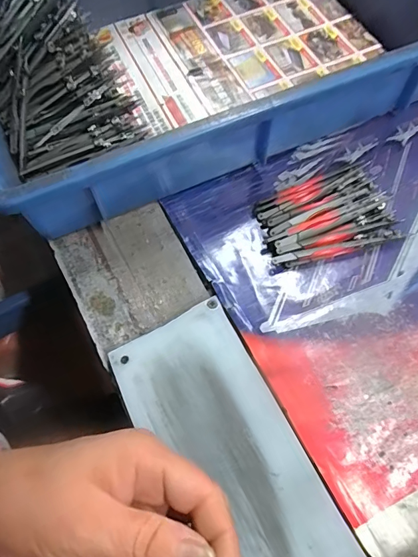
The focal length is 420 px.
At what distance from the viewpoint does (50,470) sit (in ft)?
0.614

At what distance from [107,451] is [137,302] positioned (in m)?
0.154

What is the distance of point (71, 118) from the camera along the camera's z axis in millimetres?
382

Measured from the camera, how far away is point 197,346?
12.18 inches

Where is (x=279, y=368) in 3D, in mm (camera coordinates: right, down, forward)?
(50, 65, 302)

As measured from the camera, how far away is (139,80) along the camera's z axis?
0.449 m

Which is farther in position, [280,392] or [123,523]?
[280,392]

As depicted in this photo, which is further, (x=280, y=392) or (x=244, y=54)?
(x=244, y=54)

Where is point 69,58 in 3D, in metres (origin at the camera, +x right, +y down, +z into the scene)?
(-0.126, -0.198, 0.383)

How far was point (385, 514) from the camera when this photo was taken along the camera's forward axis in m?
0.260

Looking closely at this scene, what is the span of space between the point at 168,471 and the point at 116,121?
303 mm

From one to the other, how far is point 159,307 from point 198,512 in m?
0.170

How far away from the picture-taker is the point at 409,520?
0.259 m

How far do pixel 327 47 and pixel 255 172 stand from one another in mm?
190

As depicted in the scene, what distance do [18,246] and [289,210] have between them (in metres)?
0.389

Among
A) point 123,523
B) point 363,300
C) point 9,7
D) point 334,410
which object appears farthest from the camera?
point 9,7

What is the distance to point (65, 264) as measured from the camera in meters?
0.356

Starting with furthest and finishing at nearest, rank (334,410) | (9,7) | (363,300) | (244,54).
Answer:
(244,54), (9,7), (363,300), (334,410)

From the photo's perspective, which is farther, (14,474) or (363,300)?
(363,300)

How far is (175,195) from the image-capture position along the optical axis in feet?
1.242

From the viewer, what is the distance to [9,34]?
39.5cm

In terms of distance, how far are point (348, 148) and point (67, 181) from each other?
25.9cm

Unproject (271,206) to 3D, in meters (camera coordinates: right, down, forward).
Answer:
(0.054, -0.062, 0.367)
